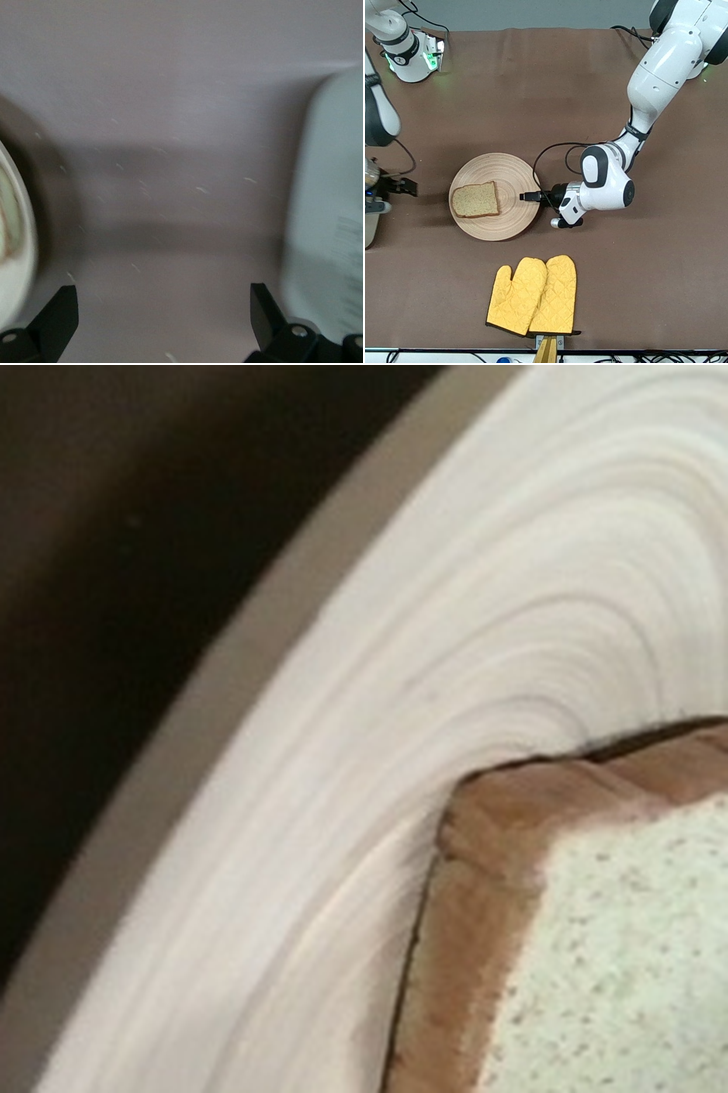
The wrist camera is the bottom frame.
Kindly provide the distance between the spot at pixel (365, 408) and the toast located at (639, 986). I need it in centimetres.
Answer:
They're about 11.0 cm apart.
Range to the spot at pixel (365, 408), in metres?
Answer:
Depth: 0.193 m.
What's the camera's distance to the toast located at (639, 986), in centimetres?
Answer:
Somewhere near 23.8 cm.
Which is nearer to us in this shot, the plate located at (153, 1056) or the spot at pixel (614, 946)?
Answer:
The plate located at (153, 1056) is closer to the camera.
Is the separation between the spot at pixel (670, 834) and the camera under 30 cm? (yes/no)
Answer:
yes
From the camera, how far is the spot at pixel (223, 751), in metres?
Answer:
0.120 m from the camera.
